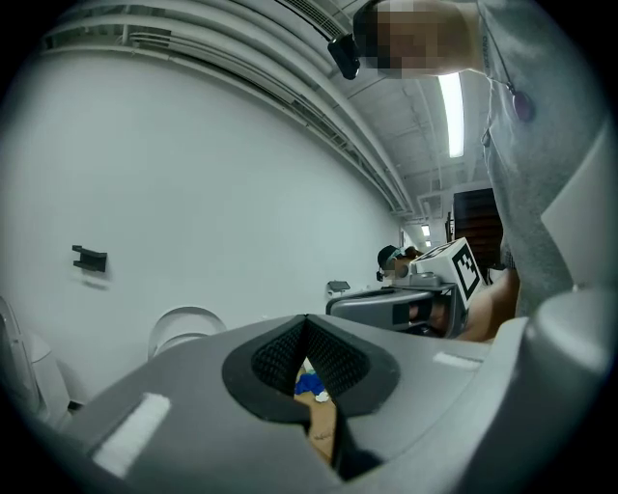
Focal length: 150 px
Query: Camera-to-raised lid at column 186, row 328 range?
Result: 43.1cm
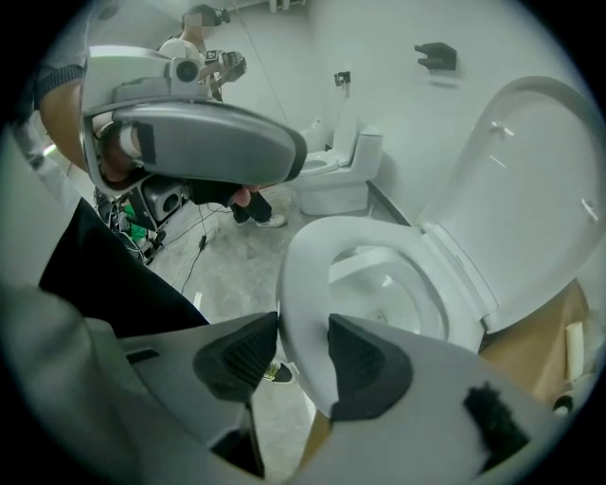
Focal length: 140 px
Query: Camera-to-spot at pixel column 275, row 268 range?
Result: 91.6cm
